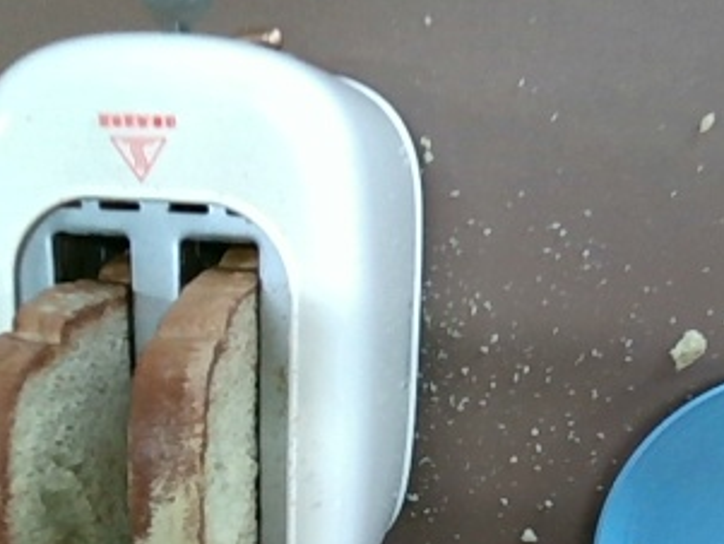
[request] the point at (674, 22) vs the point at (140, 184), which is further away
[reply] That's the point at (674, 22).
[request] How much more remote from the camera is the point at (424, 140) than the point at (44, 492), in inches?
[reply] Roughly 7.1in.
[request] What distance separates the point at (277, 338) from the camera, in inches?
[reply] 11.7in.
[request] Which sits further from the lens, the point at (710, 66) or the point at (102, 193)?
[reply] Farther: the point at (710, 66)
